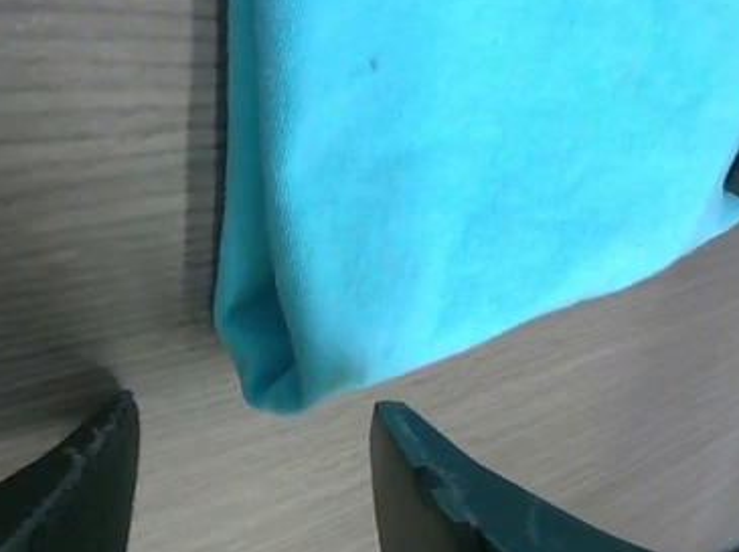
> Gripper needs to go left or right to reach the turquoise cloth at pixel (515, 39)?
Right.
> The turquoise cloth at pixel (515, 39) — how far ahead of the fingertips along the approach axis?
About 2.4 in.
